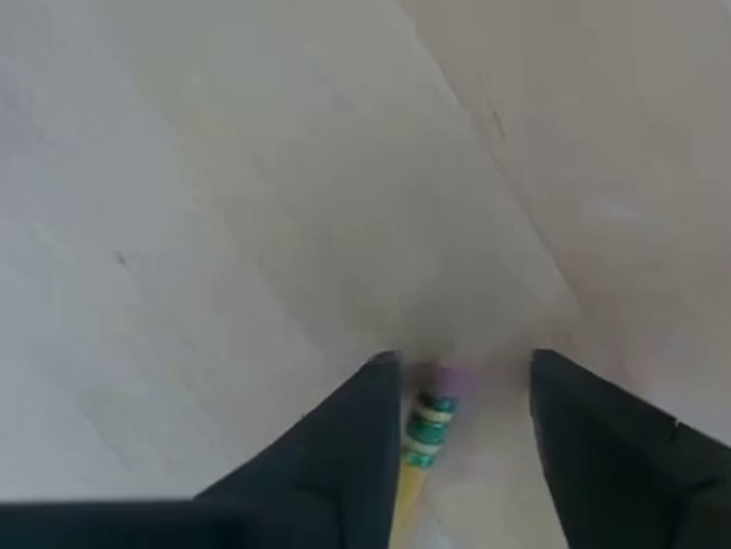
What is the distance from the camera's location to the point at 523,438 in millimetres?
98

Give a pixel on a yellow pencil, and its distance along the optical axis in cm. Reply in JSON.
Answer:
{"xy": [428, 433], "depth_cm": 9.9}

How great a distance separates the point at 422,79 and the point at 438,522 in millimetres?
78

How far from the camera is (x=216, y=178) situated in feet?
0.311

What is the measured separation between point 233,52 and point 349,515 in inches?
2.76

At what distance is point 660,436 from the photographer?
6.6 centimetres

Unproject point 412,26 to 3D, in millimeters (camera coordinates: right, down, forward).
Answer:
(7, -38, 87)

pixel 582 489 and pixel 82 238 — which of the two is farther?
pixel 82 238

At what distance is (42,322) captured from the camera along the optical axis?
10.2cm

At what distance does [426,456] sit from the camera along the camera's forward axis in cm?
10.0

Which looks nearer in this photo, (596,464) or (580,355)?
(596,464)

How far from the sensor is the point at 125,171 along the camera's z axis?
0.096m

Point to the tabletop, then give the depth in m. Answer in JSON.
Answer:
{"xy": [120, 179], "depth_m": 0.096}

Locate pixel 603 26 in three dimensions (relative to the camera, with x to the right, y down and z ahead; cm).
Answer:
(3.7, -3.8, 8.5)

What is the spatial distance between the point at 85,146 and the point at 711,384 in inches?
4.45

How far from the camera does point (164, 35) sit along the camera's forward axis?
0.092 m

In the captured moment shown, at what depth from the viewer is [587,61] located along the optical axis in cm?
8.6
